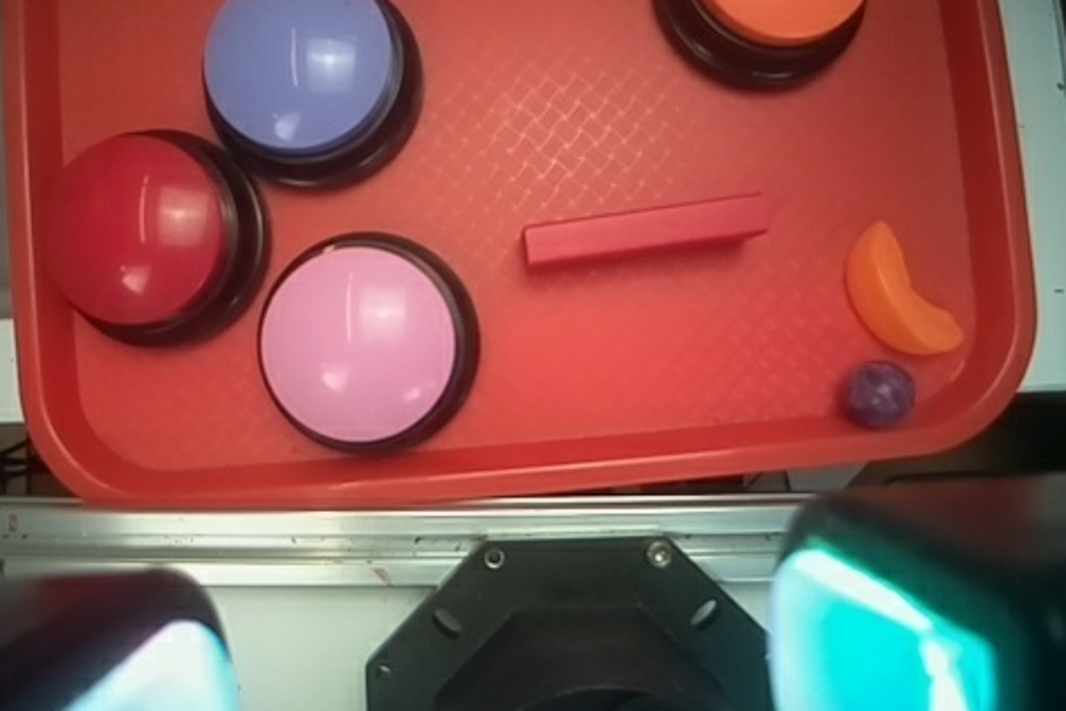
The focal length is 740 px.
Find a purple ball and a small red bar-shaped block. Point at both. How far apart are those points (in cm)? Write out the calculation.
Purple ball: at (880, 391), depth ≈ 28.1 cm
Small red bar-shaped block: at (645, 232), depth ≈ 27.2 cm
Difference in the image plane ≈ 11.0 cm
Depth difference = 28.1 − 27.2 = 0.9 cm
Distance = √(difference in the image plane² + depth difference²) = √(11.0² + 0.9²) = 11.0 cm
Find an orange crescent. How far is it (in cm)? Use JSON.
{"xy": [898, 294], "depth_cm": 29.0}
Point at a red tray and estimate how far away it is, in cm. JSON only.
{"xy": [573, 407], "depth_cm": 29.8}
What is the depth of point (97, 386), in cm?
29.4
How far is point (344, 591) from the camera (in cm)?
28.6
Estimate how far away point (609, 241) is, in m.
0.272
